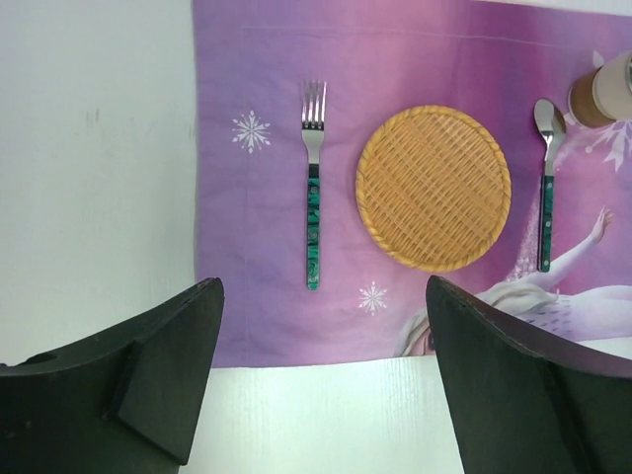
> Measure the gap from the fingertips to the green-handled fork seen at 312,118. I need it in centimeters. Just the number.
30
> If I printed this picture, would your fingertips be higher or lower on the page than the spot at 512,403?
higher
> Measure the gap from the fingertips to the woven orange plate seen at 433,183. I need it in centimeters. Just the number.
32
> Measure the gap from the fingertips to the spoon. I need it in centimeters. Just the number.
45
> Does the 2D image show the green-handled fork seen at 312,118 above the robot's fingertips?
yes
